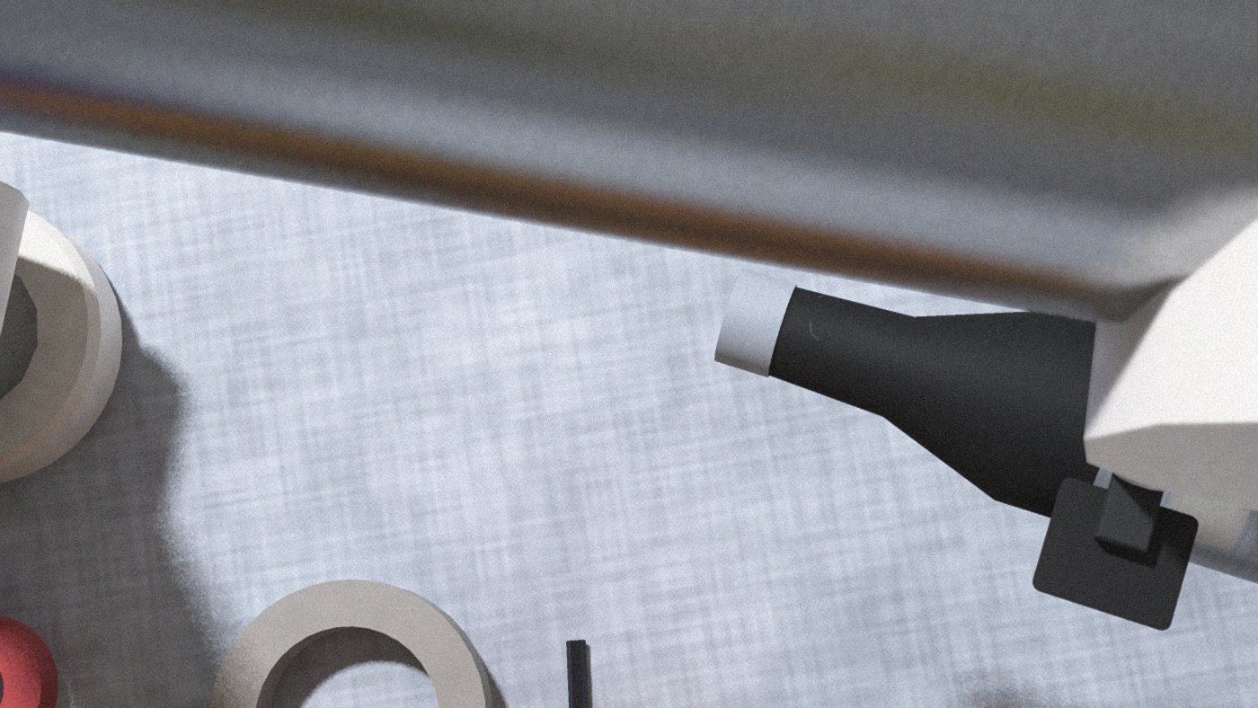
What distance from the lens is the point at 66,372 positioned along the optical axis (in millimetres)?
720

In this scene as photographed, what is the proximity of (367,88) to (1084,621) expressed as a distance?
58.6 cm

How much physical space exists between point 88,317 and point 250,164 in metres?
0.547

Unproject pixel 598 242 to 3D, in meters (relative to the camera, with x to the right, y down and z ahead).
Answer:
(-0.013, -0.049, 0.756)

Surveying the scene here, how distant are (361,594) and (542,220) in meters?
0.520

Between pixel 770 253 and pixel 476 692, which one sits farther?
pixel 476 692

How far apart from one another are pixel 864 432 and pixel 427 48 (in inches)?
22.21

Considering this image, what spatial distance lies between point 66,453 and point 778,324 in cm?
37.9

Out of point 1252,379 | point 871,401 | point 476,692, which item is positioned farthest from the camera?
point 476,692

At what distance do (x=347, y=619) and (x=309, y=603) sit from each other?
1.7 cm

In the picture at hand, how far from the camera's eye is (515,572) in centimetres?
73.2

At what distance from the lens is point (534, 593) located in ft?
2.395

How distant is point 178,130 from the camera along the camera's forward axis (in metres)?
0.203

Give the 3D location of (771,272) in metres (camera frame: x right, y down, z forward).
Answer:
(0.062, -0.036, 0.750)

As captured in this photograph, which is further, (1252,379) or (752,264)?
(752,264)

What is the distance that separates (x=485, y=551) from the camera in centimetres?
73.4

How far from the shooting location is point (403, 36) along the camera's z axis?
18.9cm

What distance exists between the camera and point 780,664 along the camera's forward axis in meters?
0.720

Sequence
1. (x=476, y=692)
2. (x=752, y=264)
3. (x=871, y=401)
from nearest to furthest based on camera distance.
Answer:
(x=871, y=401) → (x=476, y=692) → (x=752, y=264)

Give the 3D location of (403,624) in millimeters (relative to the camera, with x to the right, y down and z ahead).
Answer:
(-93, 112, 706)

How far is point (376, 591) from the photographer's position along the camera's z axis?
70.9 cm

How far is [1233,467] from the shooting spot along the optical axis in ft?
0.745

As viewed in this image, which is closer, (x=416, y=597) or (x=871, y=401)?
(x=871, y=401)
